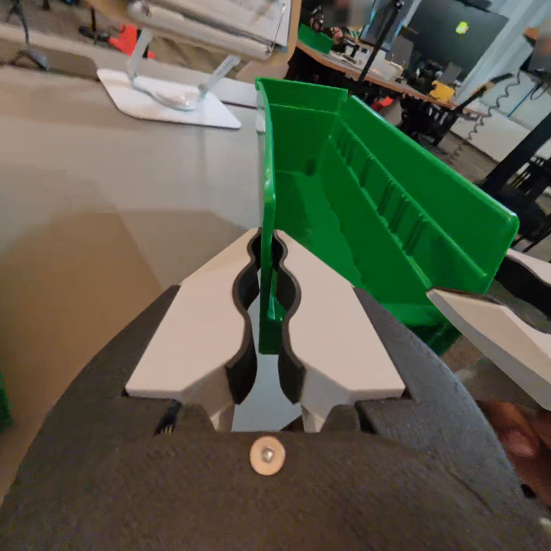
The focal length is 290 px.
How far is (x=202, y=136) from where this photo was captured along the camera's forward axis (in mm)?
477

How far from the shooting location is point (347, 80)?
246.6 cm

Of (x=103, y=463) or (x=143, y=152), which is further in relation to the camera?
(x=143, y=152)

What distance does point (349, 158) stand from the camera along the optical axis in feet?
0.913

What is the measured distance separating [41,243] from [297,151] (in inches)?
10.89

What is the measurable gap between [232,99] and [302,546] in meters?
0.757

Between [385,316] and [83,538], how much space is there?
76 mm

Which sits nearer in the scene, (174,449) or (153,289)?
(174,449)

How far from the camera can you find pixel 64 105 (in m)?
0.383

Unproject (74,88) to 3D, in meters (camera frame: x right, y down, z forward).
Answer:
(-0.306, -0.286, 0.422)

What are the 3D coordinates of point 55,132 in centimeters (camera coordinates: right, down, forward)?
(-26.7, -17.5, 34.0)

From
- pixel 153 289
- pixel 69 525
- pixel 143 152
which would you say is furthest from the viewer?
pixel 143 152

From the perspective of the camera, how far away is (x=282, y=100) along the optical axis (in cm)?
31.6

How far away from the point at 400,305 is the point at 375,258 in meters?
0.069

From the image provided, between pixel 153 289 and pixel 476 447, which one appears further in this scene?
pixel 153 289

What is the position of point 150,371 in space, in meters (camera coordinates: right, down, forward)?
(-0.029, 0.022, 0.069)

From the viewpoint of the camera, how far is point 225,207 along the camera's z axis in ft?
1.224

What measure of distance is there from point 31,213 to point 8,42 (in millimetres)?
414

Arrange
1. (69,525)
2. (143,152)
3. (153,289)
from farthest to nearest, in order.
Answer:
1. (143,152)
2. (153,289)
3. (69,525)

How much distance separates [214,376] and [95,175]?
0.343 m

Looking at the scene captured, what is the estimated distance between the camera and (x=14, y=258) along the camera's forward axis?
0.227 m

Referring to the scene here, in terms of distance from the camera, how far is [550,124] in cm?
136.4

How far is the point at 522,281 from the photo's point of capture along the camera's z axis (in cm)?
15.2
